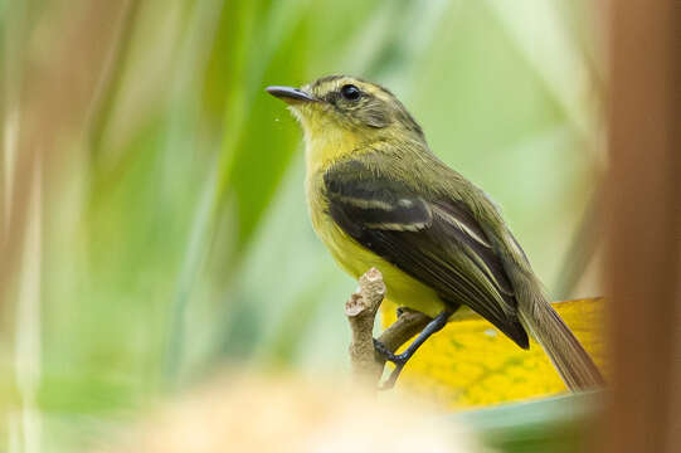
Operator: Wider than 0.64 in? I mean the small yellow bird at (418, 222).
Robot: yes
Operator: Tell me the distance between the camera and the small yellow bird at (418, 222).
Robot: 11.4 in from the camera.
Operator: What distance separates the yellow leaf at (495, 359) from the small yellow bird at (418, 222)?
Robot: I'd say 1.4 in.
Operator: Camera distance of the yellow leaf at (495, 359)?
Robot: Maybe 11.4 in.
